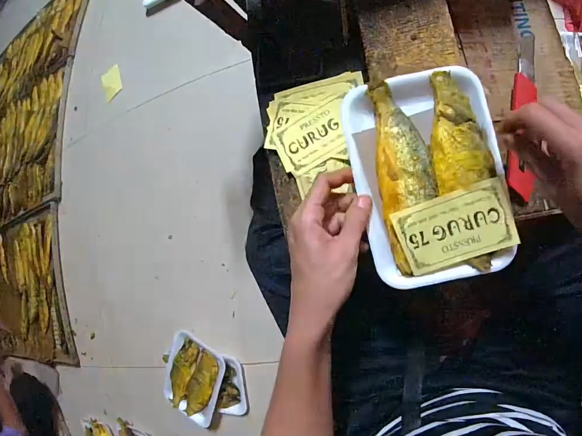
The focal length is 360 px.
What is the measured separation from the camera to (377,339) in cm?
42.2

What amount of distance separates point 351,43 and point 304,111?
9.3 cm

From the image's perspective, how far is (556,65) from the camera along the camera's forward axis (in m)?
0.292

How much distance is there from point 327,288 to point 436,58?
0.233 m

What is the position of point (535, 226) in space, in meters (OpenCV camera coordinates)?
(0.299, 0.004, 0.372)

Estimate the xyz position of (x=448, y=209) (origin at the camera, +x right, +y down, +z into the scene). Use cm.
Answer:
(12.9, -0.9, 27.8)

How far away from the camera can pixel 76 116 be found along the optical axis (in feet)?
2.843

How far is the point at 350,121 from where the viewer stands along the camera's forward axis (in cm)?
31.2

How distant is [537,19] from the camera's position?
0.951 ft

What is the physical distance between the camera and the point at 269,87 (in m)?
0.398

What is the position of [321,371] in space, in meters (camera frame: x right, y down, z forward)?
(0.024, 0.137, 0.303)

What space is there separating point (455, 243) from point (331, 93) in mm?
206

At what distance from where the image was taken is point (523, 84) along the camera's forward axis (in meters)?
0.293

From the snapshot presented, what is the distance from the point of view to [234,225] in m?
0.667

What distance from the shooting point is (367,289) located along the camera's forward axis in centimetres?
44.1

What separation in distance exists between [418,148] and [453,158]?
0.101 feet
